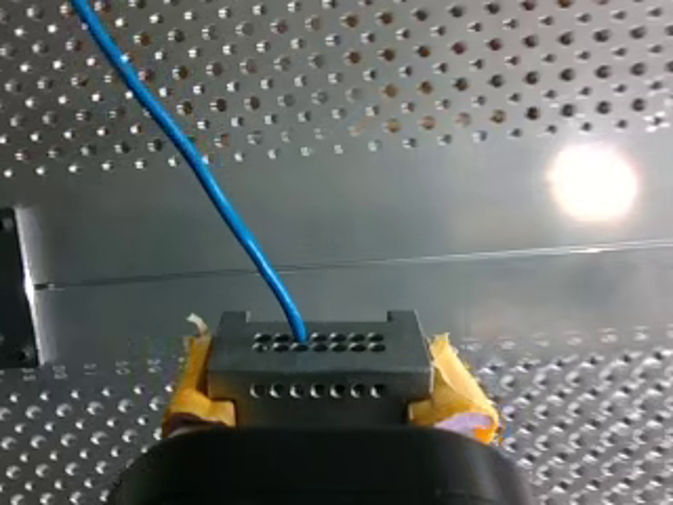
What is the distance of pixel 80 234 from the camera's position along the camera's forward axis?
381mm

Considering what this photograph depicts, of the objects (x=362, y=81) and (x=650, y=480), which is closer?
(x=362, y=81)

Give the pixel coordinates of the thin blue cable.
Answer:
(207,177)

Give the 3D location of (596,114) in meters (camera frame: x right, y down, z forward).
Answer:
(0.148, -0.079, 0.373)

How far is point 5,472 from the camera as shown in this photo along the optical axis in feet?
1.316

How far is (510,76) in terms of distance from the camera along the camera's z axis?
0.370 m

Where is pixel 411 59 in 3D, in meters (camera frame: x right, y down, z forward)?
(0.042, -0.110, 0.368)

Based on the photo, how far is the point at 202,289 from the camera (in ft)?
1.266

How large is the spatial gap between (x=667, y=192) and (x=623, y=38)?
91 mm

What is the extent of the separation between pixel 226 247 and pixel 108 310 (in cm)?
8.4

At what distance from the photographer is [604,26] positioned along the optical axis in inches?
14.44

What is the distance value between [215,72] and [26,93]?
11.2 cm

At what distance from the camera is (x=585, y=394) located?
1.299ft

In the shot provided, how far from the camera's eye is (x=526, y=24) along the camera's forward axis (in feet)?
1.202

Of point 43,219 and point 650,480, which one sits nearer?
point 43,219

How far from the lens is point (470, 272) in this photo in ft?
1.264

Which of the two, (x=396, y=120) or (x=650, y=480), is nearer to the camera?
(x=396, y=120)

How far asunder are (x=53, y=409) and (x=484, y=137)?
31.5cm
